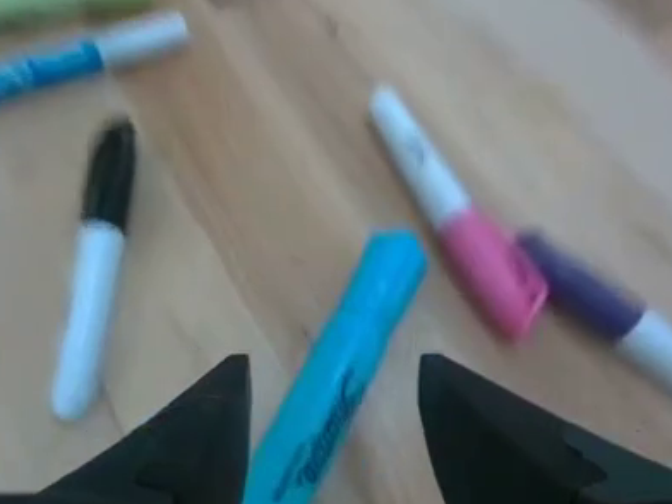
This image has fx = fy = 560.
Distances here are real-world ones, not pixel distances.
The distance of the point at (215, 204) from the point at (626, 444) is about 5 inches.
Measured from the camera, the point at (441, 462) is 4 inches away.
From the viewpoint of this photo, the point at (393, 307) is 6 inches away.
From the viewpoint of this photo, the point at (139, 115) is 7 inches away.
Measured from the camera, the point at (59, 352) is 6 inches away.
The camera sees the point at (215, 211) at a depth of 7 inches.
The point at (215, 204) appears at a camera distance of 7 inches.
